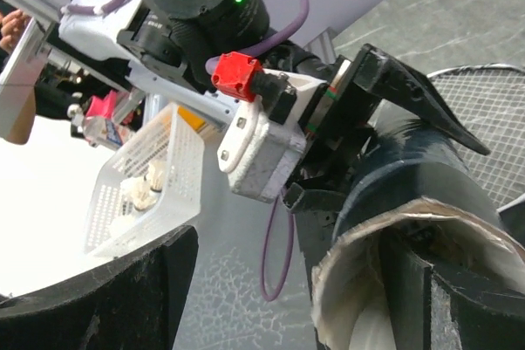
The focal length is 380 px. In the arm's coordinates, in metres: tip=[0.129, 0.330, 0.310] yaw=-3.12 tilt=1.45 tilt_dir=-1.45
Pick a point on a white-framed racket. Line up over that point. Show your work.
White-framed racket: pixel (507, 101)
Going straight down, the gripper lands at: (504, 339)
Offset right in the picture ≈ 0.068 m
Offset up in the picture ≈ 0.249 m
Picture right, in the arm's axes = (cos(yaw), sin(yaw)) = (cos(-3.12), sin(-3.12)) = (-1.000, -0.022)
Picture up, in the arm's axes = (-sin(yaw), cos(yaw)) = (0.022, -1.000)
Move = offset right × picture right + offset up × picture up = 0.068 × (-1.000, -0.022) + 0.249 × (0.022, -1.000) = (-0.063, -0.250) m
Goal = tip + move = (0.129, 0.330) + (-0.063, -0.250) = (0.066, 0.080) m
Distance to move = √((-0.063)² + (-0.250)²) = 0.258 m
Lined up to begin with (within 0.02 m)? 0.258 ≥ 0.02, so no
